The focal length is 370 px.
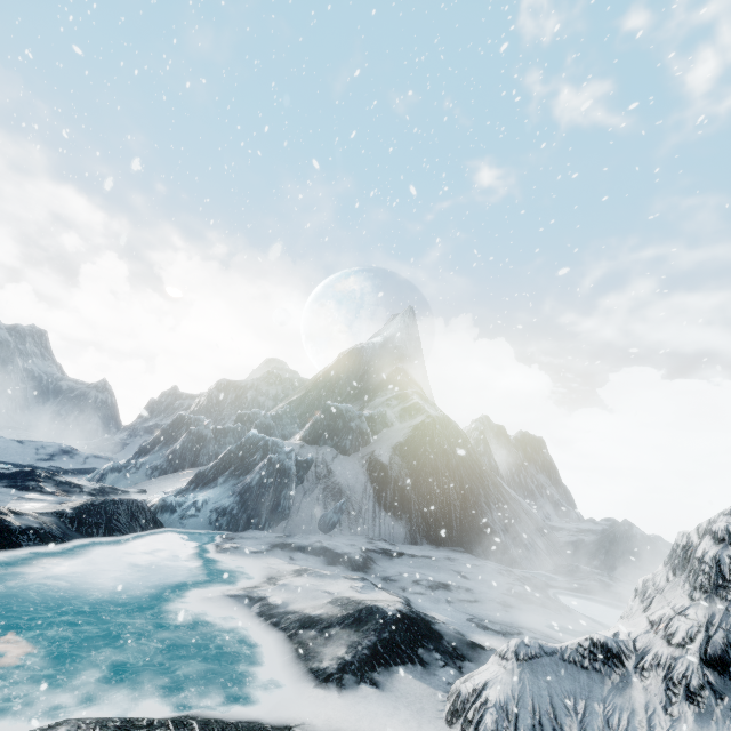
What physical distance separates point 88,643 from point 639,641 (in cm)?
1032

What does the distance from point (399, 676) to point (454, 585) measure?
27.9 feet

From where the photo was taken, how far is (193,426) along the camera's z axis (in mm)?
36531

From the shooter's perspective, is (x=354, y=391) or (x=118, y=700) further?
(x=354, y=391)

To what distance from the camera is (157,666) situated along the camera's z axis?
6.70 meters

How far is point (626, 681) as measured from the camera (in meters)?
5.95

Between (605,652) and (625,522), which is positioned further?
(625,522)

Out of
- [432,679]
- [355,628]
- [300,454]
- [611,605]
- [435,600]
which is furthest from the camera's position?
[300,454]

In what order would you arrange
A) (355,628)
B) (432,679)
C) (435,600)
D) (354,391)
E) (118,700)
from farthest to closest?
1. (354,391)
2. (435,600)
3. (355,628)
4. (432,679)
5. (118,700)

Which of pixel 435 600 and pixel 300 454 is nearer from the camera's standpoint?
pixel 435 600

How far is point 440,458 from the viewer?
1155 inches

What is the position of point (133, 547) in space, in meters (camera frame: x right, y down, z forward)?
(-9.40, 7.37, 14.78)

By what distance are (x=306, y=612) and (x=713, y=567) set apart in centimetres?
854

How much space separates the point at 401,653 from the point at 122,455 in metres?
83.2

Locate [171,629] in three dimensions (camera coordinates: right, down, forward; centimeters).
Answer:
(-427, 583, 806)

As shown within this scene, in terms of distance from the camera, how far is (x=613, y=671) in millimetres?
6129

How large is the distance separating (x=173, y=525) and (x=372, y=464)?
14362mm

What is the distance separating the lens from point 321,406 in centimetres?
4762

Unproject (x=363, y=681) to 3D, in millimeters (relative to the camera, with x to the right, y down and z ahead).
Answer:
(-31, 5755, 6660)

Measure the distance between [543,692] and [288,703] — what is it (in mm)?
4101

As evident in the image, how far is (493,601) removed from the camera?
13664 millimetres

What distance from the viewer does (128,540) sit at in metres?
15.2

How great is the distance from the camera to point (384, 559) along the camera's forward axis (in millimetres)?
17672
